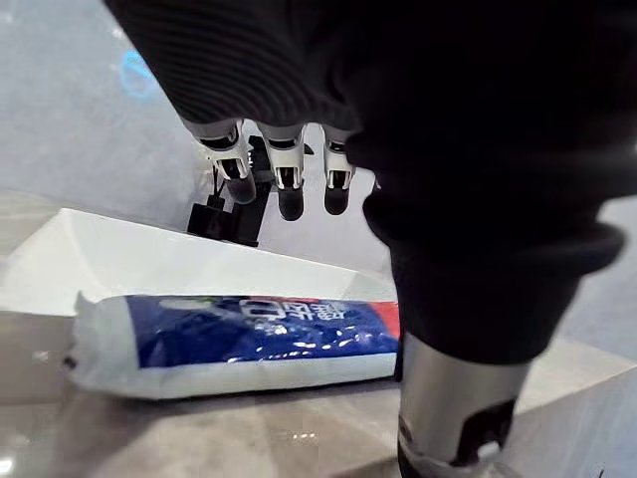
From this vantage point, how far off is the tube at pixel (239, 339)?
0.079 metres.
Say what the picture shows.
A dark robotic hand with silver parts is above a blue, white and red package lying on a shiny surface, with a white box-like object behind it.
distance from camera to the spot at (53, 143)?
0.360 metres.
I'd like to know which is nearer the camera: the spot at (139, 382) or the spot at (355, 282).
The spot at (139, 382).
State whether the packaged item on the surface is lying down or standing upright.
Lying down
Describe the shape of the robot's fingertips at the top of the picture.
They are narrow with rounded, dark ends.
